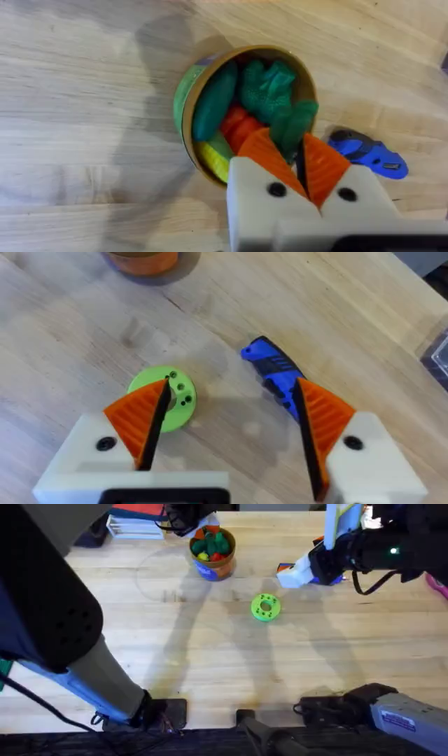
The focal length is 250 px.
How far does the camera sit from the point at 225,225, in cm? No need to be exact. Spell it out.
thirty-eight centimetres
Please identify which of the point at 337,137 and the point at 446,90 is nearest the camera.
the point at 337,137
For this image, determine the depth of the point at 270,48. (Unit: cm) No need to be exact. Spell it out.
twenty-two centimetres
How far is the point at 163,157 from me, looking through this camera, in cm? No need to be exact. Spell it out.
thirty-one centimetres
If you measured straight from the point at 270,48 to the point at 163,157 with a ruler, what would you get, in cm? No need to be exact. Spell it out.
eighteen centimetres
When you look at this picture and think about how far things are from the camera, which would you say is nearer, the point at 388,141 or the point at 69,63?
the point at 69,63
